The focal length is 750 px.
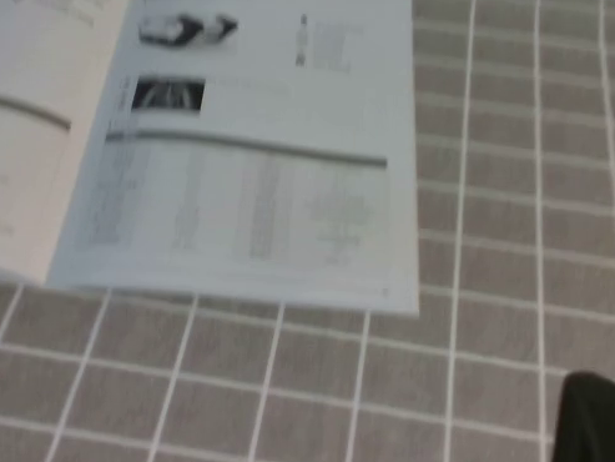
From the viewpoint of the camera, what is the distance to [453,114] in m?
0.50

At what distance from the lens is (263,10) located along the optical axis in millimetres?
538

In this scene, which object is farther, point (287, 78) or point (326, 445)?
point (287, 78)

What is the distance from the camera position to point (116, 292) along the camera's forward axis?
41.9 centimetres

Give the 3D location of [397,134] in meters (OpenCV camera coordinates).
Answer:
(0.058, -0.063, 0.490)

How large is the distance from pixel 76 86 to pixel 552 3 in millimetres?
346

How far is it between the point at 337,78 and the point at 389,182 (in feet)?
0.30

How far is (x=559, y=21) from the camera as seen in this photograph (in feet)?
1.81

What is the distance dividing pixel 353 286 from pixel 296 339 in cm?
4.5

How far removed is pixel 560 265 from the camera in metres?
0.44

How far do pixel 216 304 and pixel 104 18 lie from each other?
0.784ft

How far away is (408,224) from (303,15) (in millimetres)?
186

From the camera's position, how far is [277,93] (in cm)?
49.8

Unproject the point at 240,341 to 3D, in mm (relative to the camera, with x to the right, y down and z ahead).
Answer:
(-36, 59, 407)

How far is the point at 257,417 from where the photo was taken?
38.6cm

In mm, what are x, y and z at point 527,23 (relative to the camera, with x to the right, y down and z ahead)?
(159, -151, 551)

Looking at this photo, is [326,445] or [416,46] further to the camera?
[416,46]

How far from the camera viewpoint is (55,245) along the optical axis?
0.43 m

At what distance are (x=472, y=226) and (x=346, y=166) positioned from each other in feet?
0.28

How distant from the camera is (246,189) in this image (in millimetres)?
453
